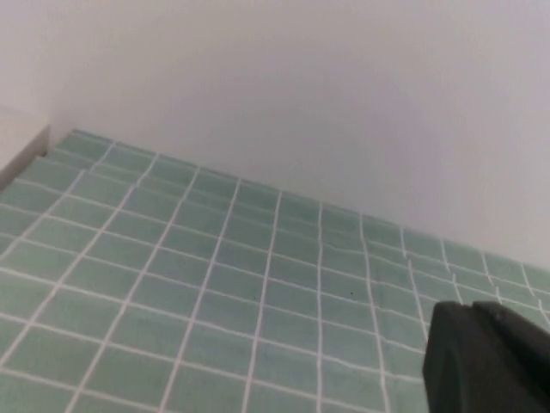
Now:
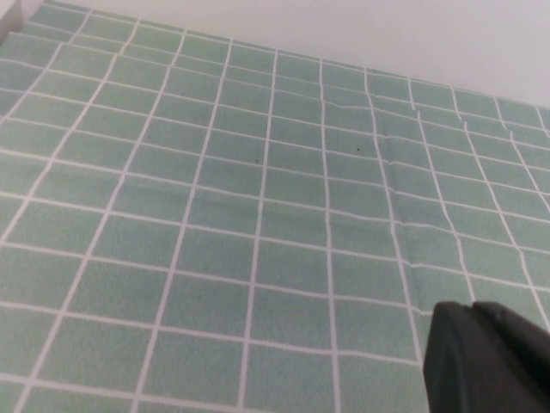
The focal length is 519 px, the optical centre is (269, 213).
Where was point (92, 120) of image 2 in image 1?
[102, 246]
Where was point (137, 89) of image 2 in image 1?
[147, 219]
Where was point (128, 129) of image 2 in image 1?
[135, 258]
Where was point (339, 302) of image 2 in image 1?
out of view
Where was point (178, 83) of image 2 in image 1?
[186, 215]
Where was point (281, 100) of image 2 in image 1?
[281, 238]
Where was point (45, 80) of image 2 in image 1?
[63, 204]
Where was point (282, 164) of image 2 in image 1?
[278, 303]
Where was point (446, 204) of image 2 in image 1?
hidden
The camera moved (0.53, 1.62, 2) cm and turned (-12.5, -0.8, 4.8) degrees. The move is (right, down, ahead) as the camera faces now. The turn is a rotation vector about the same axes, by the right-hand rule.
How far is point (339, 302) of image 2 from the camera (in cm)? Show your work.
In image 1: out of view, so can't triangulate
Depth by eye ≈ 28.9 cm
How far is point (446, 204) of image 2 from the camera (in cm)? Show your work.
In image 1: hidden, so can't triangulate
Depth by eye ≈ 37.2 cm
